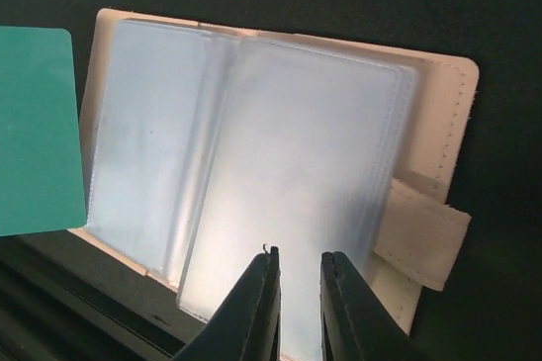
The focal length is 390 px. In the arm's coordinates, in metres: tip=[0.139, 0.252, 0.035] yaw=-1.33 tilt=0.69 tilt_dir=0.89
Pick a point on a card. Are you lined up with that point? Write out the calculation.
Card: pixel (26, 128)
Where the gripper would land, going straight down: (331, 256)
Error right in the picture ~ -0.122 m
Error up in the picture ~ 0.042 m
Picture right, in the arm's axes = (cos(yaw), sin(yaw)) = (cos(-1.33), sin(-1.33)) = (0.238, -0.971)
Picture up, in the arm's axes = (-sin(yaw), cos(yaw)) = (0.971, 0.238)
Move = error right * picture right + error up * picture up = -0.122 * (0.238, -0.971) + 0.042 * (0.971, 0.238) = (0.012, 0.128) m
Goal = tip + move = (0.139, 0.252) + (0.012, 0.128) = (0.151, 0.380) m
Length of the move = sqrt(0.012**2 + 0.128**2) = 0.129 m
Lined up (within 0.02 m)? 0.129 >= 0.02, so no
